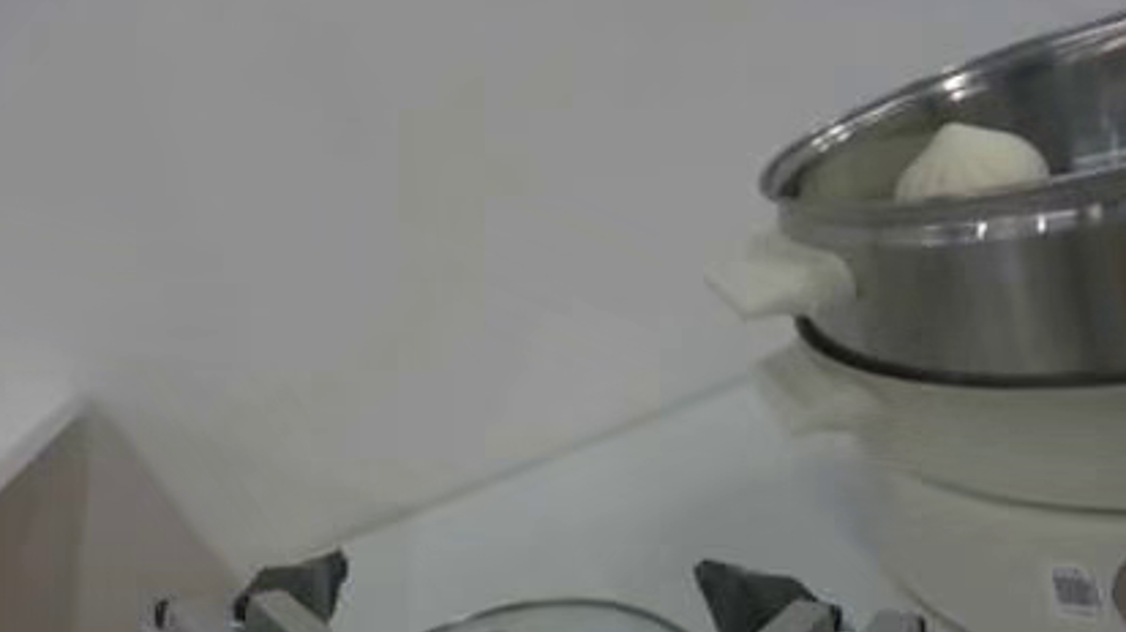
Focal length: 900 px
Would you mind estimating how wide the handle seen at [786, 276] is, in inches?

2.0 in.

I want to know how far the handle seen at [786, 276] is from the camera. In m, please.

0.386 m.

